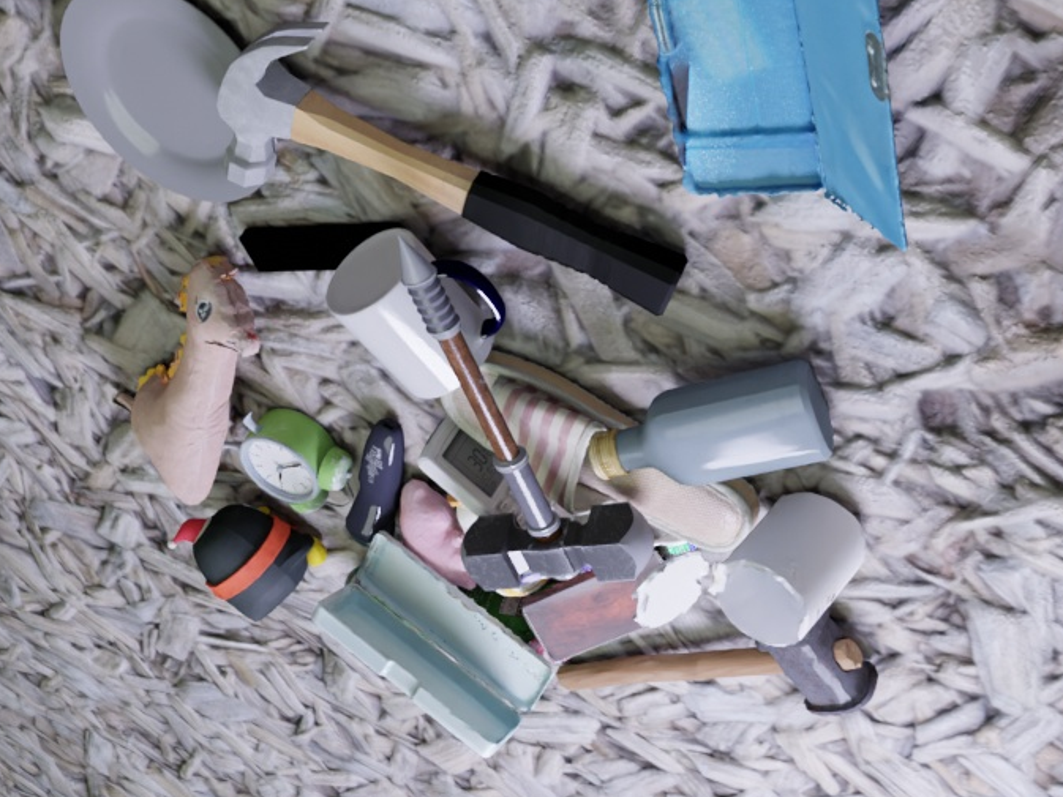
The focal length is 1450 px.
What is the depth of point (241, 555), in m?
1.32
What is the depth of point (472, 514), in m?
1.17
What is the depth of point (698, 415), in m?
0.97
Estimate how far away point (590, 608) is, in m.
1.18
